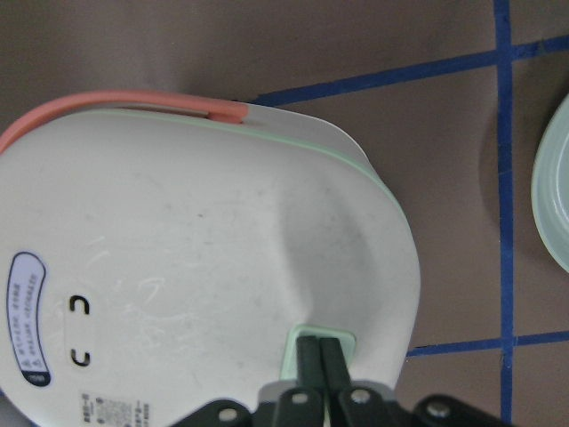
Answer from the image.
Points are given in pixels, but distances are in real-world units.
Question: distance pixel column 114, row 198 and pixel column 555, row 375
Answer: approx. 401 mm

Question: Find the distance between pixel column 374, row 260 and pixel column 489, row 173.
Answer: approx. 206 mm

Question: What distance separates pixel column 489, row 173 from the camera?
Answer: approx. 310 mm

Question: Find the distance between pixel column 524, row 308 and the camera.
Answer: approx. 345 mm

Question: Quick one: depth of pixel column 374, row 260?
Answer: approx. 148 mm

